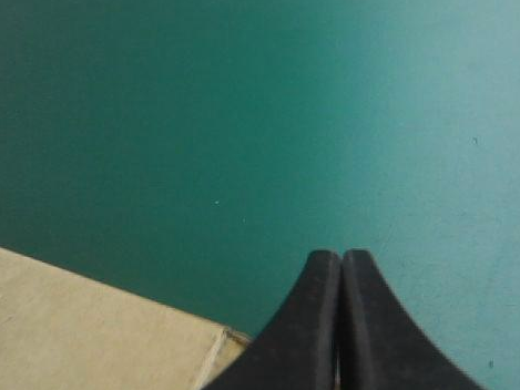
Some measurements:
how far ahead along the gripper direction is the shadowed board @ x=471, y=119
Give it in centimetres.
Approximately 34.6cm

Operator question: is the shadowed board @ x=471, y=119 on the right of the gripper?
Yep

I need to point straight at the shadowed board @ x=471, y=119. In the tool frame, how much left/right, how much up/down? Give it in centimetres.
Right 11.6cm and down 7.2cm

